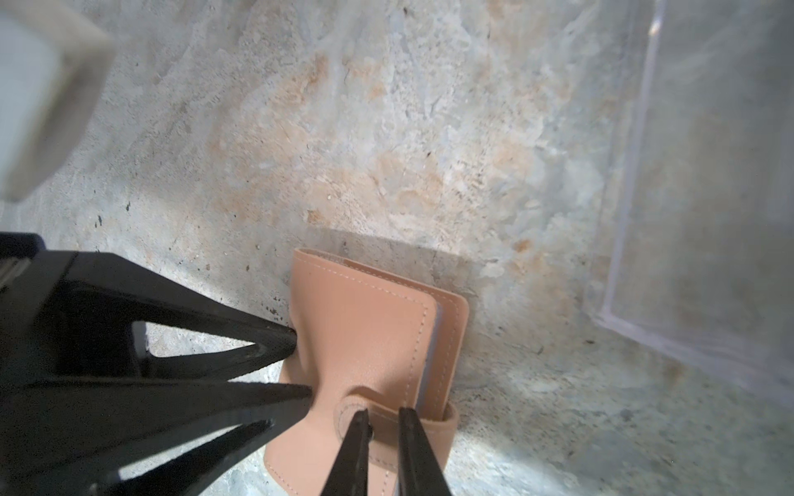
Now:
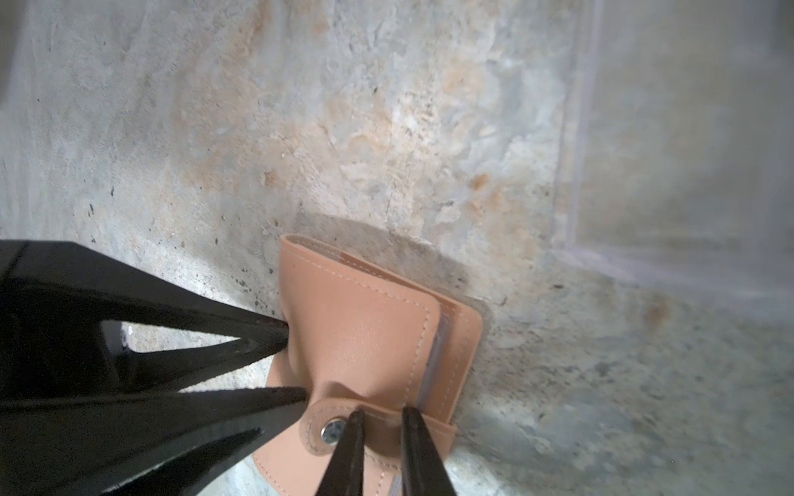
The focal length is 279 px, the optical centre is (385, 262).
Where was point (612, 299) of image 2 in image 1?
[636, 356]
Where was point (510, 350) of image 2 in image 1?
[544, 394]
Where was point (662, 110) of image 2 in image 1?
[682, 209]
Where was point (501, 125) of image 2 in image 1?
[545, 201]
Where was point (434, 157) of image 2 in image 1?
[481, 219]
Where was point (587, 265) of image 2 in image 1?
[616, 327]
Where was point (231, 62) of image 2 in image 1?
[281, 105]
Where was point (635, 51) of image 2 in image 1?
[662, 160]
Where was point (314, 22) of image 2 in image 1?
[372, 86]
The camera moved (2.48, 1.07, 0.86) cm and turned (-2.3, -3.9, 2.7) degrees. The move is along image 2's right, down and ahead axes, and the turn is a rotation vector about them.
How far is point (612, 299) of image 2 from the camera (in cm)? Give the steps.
Match in image 1: (636, 356)
Lens distortion: small
Corrected for the turn = (636, 356) rotated by (2.3, 3.9, -2.7) degrees = (673, 337)
Shift in x = 673 - 612 = 61 px
Pixels from centre = 673 - 385 = 288 px
Depth = (focal length · move right - pixels from centre · move ahead) / shift = (279 · 2.48 - 288 · 0.86) / 61 = (691.92 - 247.68) / 61 = 444.24 / 61 = 7.3 cm
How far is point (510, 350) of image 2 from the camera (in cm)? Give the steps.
Match in image 1: (544, 394)
Lens distortion: small, but non-square pixels can throw off triangulation
Estimated depth ≈ 8.4 cm
